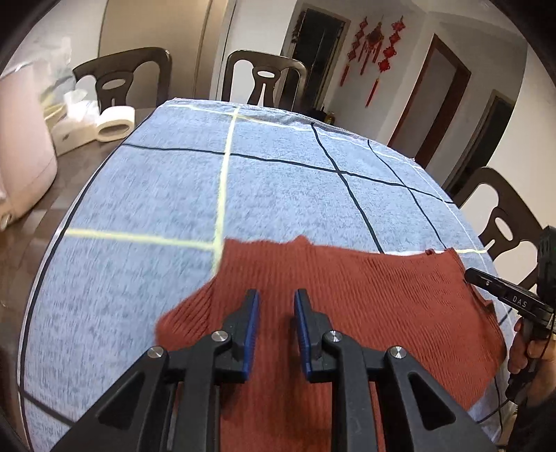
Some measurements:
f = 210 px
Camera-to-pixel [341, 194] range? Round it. 27 centimetres
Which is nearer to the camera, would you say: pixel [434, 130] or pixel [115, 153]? Pixel [115, 153]
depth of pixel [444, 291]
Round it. 18 centimetres
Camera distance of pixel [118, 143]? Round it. 27 centimetres
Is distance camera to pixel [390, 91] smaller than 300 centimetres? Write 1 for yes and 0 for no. 1
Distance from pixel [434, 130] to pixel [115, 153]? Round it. 322 centimetres
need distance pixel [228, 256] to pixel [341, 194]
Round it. 18 centimetres
